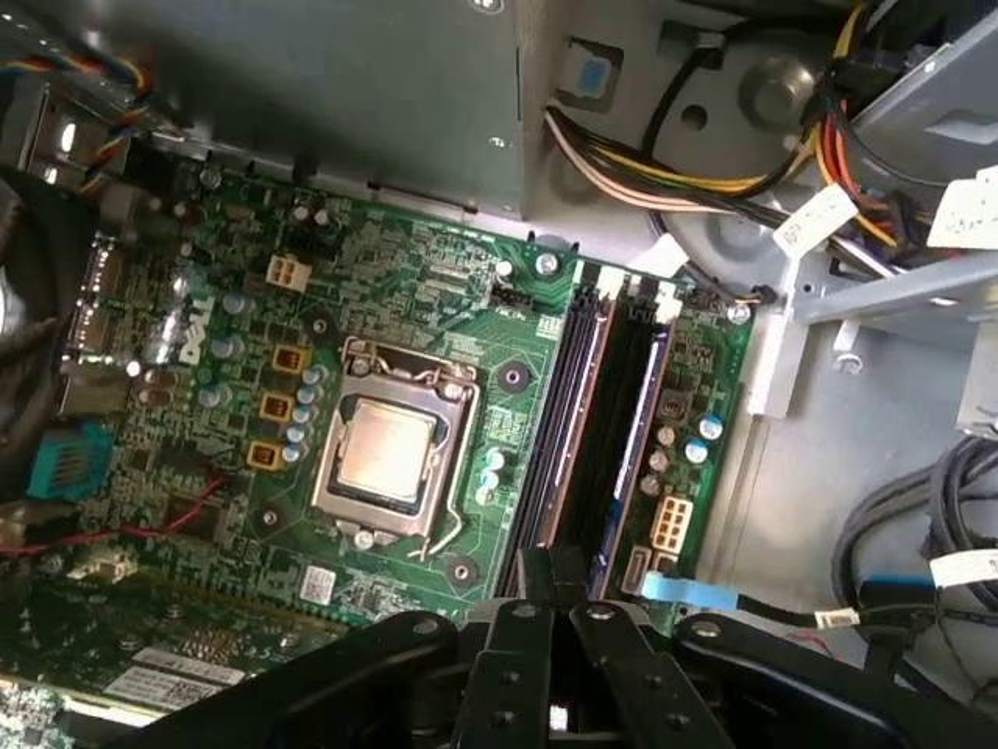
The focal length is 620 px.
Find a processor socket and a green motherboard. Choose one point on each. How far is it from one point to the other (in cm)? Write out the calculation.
Processor socket: pixel (382, 445), depth ≈ 22.6 cm
Green motherboard: pixel (392, 281), depth ≈ 23.1 cm
Gap across the image ≈ 6.1 cm
Depth gap = 23.1 − 22.6 = 0.5 cm
Straight-line distance = √(gap across the image² + depth gap²) = √(6.1² + 0.5²) = 6.1 cm
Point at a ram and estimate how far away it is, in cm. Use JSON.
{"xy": [579, 417], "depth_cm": 19.7}
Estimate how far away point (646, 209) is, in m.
0.233
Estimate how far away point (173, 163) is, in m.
0.232
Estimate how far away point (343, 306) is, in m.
0.232
